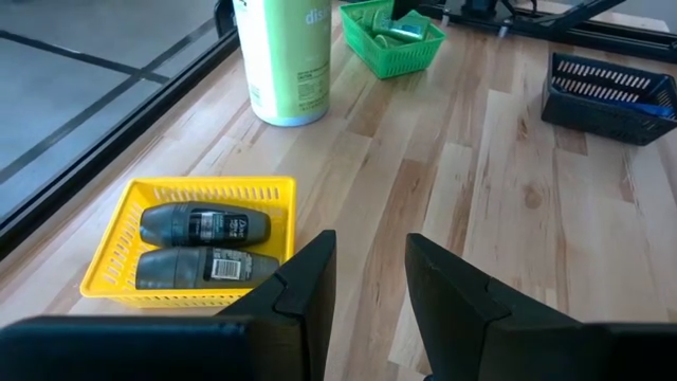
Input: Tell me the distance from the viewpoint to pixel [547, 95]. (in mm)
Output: 452mm
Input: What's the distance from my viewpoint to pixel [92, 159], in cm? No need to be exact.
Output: 38cm
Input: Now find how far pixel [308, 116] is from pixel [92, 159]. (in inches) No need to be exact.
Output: 10in
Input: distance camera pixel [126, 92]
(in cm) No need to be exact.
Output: 191cm
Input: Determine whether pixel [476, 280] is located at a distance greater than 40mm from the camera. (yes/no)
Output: yes
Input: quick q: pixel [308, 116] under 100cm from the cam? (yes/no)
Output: yes
